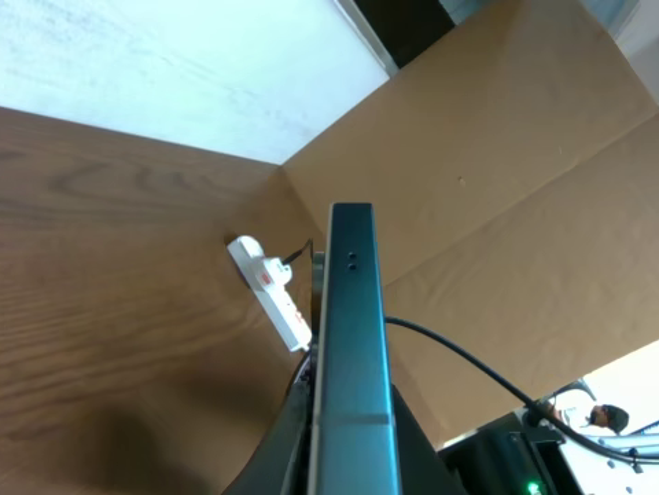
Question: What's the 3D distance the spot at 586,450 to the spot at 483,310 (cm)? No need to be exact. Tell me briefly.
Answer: Straight-line distance, the spot at 586,450 to the spot at 483,310: 73 centimetres.

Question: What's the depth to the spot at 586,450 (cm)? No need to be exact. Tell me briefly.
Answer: The range from the camera to the spot at 586,450 is 32 centimetres.

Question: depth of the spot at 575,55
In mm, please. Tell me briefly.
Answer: Relative to the camera, the spot at 575,55 sits at a depth of 922 millimetres.

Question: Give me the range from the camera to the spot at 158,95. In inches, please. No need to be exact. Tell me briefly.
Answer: Along the camera's viewing axis, the spot at 158,95 is 26 inches out.

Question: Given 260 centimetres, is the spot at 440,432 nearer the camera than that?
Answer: Yes

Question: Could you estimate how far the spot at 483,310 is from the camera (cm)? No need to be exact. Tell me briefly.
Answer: Seen from the camera, the spot at 483,310 lies at a depth of 103 centimetres.

